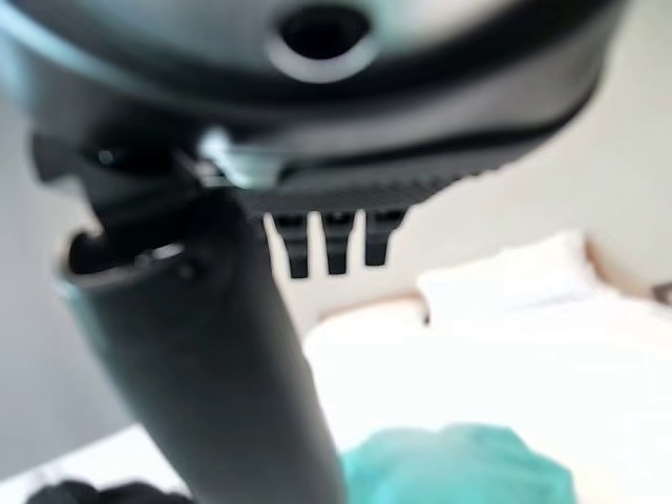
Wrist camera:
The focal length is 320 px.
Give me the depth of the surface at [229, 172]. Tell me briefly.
Estimated at 5.3cm.
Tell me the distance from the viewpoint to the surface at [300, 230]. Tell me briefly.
Around 12.9cm.
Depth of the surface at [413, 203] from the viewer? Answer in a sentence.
That's 7.9cm.
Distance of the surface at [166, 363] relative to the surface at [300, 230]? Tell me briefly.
Close to 8.3cm.
